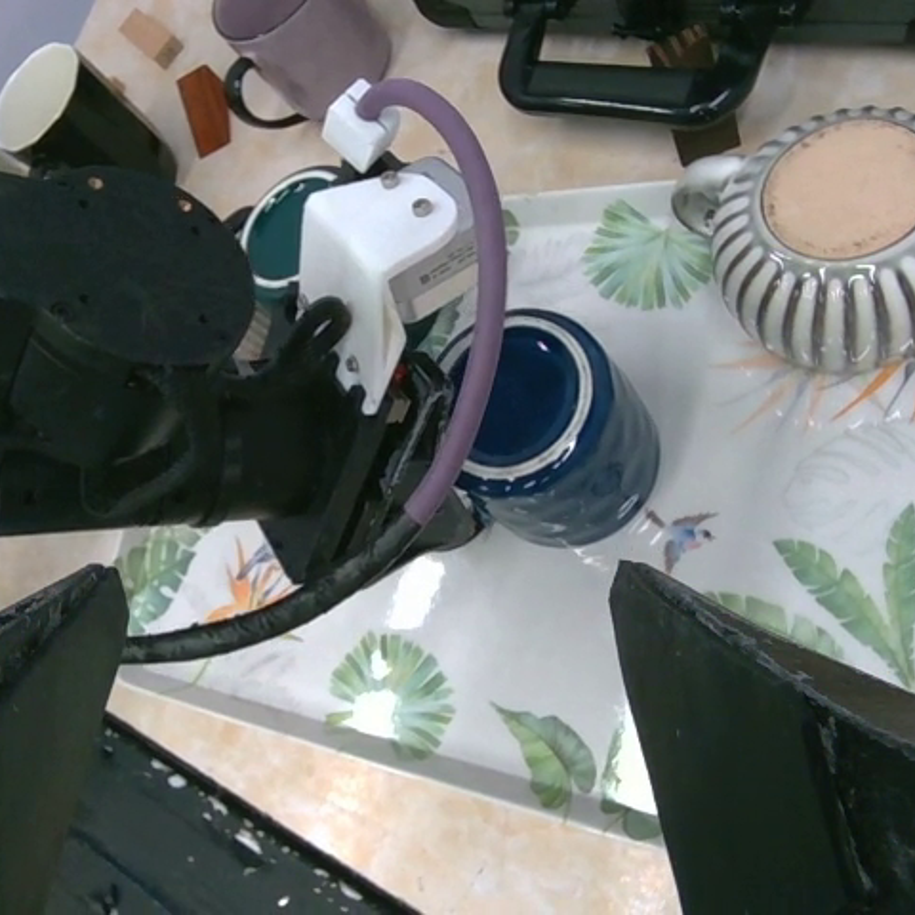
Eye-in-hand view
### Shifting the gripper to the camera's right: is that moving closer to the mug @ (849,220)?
Yes.

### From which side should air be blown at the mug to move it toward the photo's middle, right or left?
Right.

